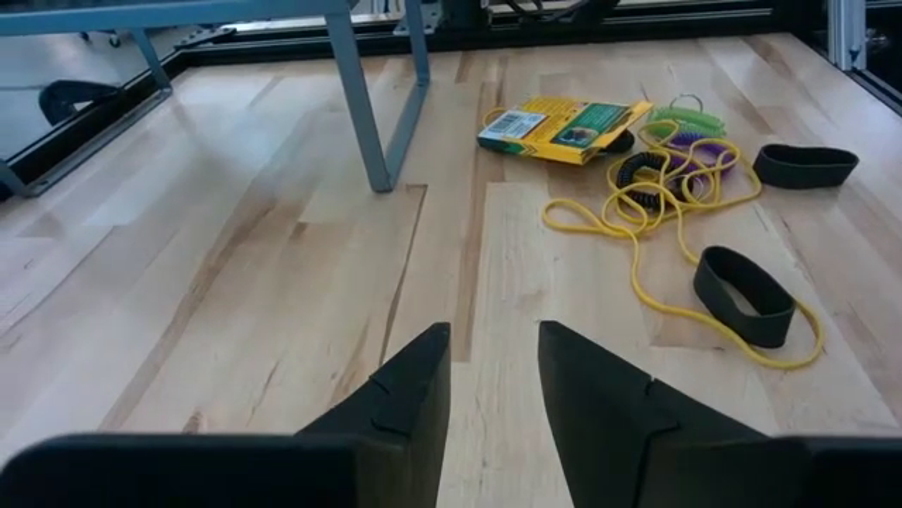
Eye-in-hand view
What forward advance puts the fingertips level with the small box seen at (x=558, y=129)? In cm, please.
25.3
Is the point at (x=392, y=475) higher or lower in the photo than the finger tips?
lower
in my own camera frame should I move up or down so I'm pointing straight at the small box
up
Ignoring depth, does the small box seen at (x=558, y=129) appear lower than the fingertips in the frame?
no
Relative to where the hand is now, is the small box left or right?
right
